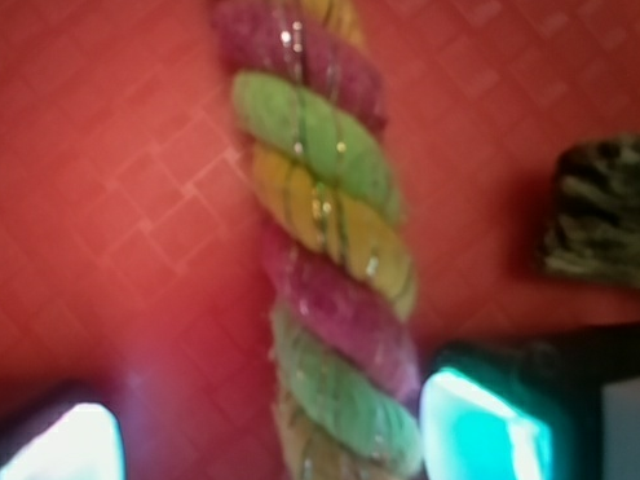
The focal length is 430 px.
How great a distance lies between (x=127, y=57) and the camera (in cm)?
6.2

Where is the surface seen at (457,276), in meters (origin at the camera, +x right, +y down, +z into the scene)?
(0.021, 0.005, 0.066)

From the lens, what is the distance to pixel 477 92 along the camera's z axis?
0.225 ft

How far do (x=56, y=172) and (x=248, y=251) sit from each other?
1.25 inches

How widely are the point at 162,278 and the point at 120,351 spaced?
0.012m

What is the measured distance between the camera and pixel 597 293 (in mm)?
69

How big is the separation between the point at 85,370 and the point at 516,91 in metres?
0.079

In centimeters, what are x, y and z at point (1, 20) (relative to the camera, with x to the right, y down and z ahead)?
(-5.0, -3.5, 6.0)

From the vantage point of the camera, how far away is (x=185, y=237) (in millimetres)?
61

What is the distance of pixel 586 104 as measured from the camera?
7.1 centimetres

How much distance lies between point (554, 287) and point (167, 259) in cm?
6.0

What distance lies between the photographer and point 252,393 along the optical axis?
0.201ft

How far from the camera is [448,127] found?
0.221 ft

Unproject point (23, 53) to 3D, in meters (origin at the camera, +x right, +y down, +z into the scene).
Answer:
(-0.046, -0.029, 0.060)

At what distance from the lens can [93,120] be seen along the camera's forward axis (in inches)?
2.40

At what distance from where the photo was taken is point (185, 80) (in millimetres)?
62

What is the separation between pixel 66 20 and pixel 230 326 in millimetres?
54
